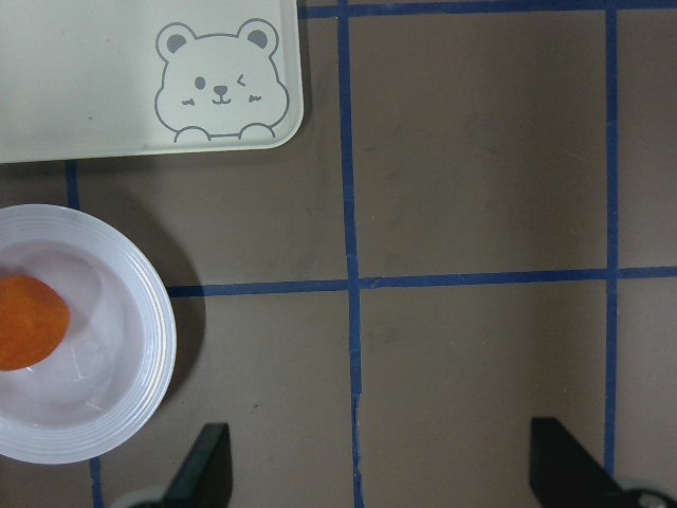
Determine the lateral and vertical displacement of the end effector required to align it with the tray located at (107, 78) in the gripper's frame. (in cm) left: 21.6 and up: 17.9
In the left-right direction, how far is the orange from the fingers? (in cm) left: 26.6
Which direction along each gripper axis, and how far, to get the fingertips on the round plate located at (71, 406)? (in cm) left: 25.7, down: 11.2 and forward: 27.3
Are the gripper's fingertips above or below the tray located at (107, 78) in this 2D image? Below
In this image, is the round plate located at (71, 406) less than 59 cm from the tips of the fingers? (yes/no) Yes
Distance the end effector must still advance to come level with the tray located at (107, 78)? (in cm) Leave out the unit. 28.8
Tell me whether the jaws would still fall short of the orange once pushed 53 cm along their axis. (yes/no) No
